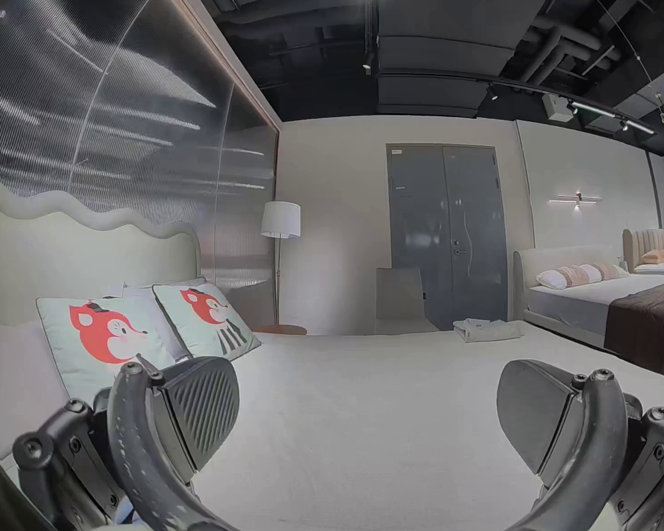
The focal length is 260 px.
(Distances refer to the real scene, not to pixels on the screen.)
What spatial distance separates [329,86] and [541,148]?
3.124m

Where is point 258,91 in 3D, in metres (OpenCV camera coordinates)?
(-0.850, -1.800, 2.261)

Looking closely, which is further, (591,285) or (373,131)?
(373,131)

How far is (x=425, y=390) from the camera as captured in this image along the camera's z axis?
69.1 centimetres

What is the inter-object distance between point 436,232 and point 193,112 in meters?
2.674

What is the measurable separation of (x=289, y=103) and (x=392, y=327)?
3.105m

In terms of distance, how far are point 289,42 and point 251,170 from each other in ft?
6.272

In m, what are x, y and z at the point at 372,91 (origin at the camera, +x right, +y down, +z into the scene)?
(0.468, -2.295, 2.843)

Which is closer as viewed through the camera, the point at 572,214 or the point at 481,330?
the point at 481,330

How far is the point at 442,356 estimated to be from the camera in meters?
0.937

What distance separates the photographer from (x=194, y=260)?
4.957 feet

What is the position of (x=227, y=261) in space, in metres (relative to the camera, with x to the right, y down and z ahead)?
(-0.872, -0.019, 2.048)

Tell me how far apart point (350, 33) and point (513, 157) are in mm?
2734

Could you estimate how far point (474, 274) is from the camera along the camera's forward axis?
2.716m

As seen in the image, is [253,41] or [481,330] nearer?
[481,330]

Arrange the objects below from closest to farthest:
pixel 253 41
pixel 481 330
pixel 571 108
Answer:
1. pixel 481 330
2. pixel 571 108
3. pixel 253 41

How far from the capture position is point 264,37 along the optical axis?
2.323 m

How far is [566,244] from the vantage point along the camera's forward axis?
2431mm

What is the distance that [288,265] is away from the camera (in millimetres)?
2970

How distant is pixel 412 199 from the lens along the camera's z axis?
2.814m

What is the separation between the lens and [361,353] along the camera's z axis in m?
1.082

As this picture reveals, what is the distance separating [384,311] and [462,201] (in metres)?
1.761

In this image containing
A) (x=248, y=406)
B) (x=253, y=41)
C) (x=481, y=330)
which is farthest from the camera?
(x=253, y=41)
